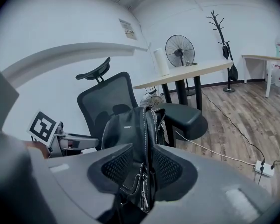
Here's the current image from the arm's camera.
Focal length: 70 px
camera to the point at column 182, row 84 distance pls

505 mm

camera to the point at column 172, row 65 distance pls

1644 mm

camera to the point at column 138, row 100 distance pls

1525 mm

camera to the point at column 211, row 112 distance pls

890 mm

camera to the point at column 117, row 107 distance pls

563 mm

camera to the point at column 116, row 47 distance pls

1034 mm

